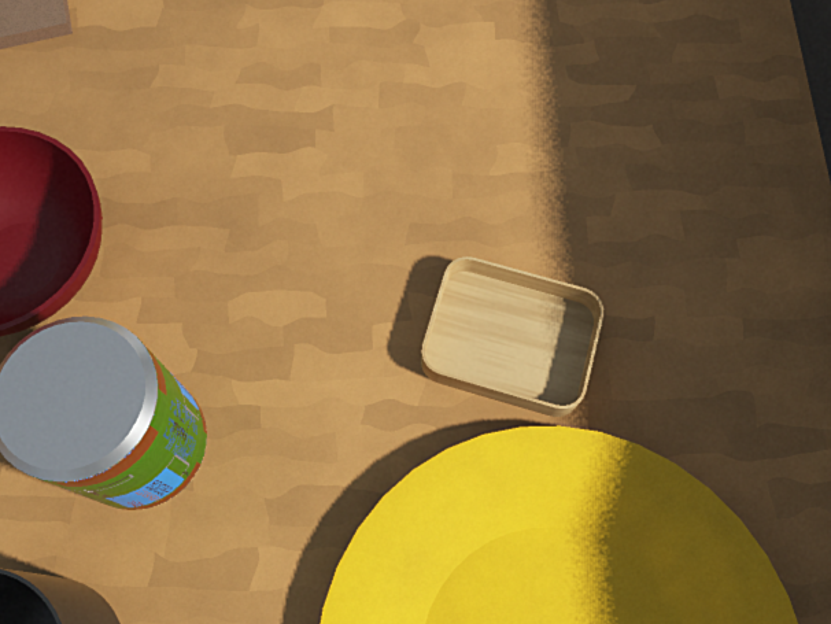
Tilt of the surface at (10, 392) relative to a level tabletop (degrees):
0
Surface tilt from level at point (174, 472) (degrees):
90
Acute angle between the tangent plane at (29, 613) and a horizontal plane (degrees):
0
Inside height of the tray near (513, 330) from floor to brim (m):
0.018
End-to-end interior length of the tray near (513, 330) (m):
0.089
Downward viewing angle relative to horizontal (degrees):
70
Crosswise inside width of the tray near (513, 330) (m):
0.069
